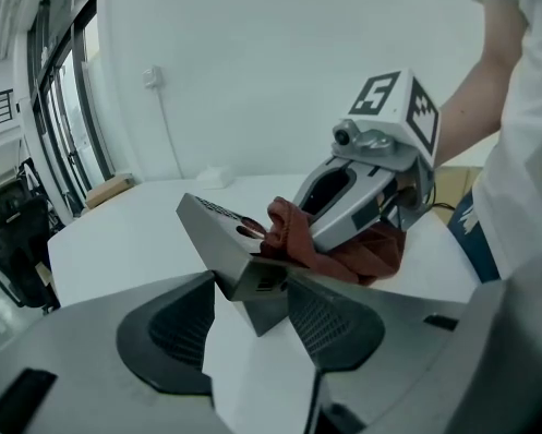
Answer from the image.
> Can you tell how far the cloth at (303, 233) is from the camera? No need to be exact. Tell me briefly.
The range from the camera to the cloth at (303, 233) is 5 inches.
> Can you tell how far the spot at pixel (187, 144) is from the camera? No need to be exact. Tell me briefly.
The range from the camera to the spot at pixel (187, 144) is 25 inches.
> Can you tell how far the spot at pixel (165, 273) is from the camera? No need to be exact. Tell me briefly.
The range from the camera to the spot at pixel (165, 273) is 9 inches.
> Can you tell how far the spot at pixel (232, 64) is from the camera? No need to be exact. Tell me briefly.
The range from the camera to the spot at pixel (232, 64) is 16 inches.
> Can you tell how far the spot at pixel (247, 97) is from the camera? No need to be exact. Tell me briefly.
The range from the camera to the spot at pixel (247, 97) is 19 inches.
